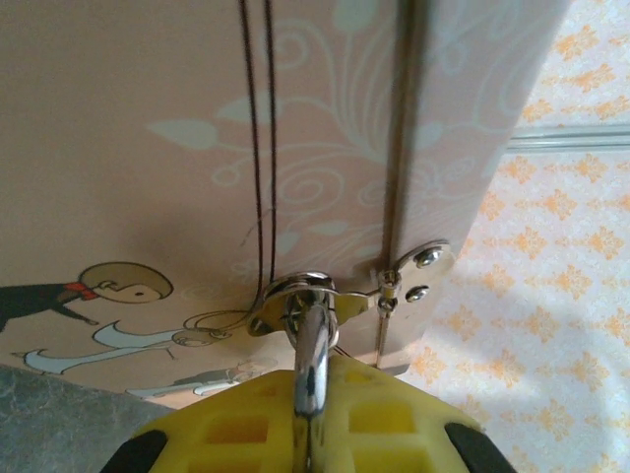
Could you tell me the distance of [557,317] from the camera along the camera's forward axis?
2.070 feet

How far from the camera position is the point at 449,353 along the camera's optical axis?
637 millimetres

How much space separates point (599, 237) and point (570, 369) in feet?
0.762

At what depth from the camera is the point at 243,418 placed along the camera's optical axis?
69 mm

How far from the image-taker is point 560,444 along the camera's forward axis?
574mm

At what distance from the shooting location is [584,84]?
60.4cm

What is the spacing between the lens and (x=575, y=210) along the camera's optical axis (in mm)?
683

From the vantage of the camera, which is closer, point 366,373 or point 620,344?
point 366,373

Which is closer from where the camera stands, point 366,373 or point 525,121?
point 366,373

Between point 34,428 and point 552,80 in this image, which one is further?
point 552,80

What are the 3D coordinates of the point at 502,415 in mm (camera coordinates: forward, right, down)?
(597, 299, 276)

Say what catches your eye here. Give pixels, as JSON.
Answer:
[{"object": "tiny brass-coloured padlock", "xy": [312, 345]}]

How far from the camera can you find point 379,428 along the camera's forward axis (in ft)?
0.211

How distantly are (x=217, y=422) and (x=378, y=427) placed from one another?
0.027 m

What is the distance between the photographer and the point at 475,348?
0.634 metres

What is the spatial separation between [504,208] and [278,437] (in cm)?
74.2

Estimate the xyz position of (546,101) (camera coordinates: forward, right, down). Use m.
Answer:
(0.646, 0.399, -0.228)
